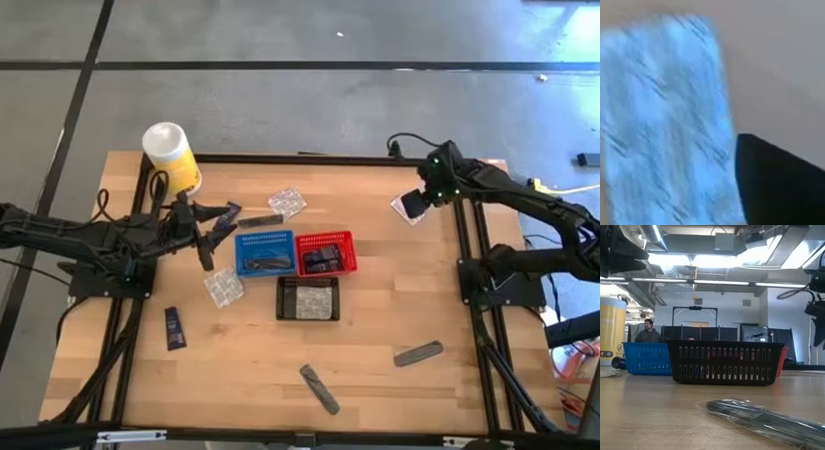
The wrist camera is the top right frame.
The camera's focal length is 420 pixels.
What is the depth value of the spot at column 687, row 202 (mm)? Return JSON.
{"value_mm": 178}

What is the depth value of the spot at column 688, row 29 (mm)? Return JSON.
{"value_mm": 178}

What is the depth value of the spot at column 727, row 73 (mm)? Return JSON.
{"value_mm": 180}

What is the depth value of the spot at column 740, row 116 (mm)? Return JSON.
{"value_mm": 180}

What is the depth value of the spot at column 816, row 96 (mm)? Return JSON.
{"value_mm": 183}

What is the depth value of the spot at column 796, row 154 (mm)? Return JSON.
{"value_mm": 182}

